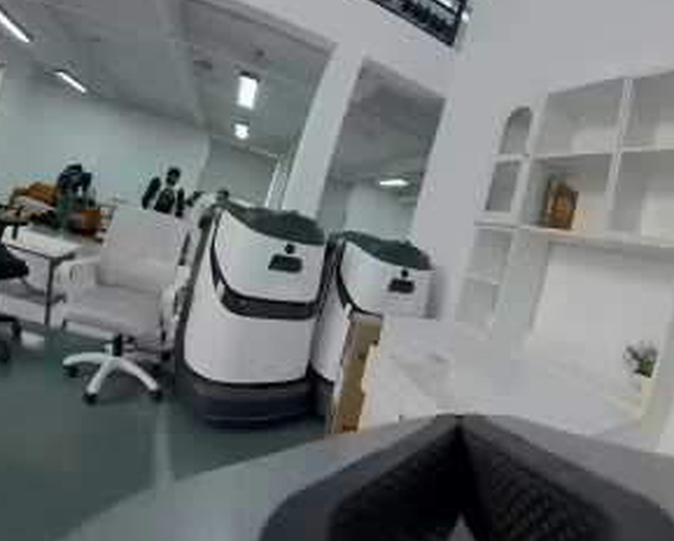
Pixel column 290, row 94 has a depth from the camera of 4.006 metres.
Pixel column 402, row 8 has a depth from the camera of 2.562 metres.
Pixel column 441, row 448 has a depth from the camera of 0.096 metres.
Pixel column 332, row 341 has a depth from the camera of 1.970 metres.
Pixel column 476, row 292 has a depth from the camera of 1.619 metres.
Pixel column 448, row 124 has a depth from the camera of 2.447 metres.
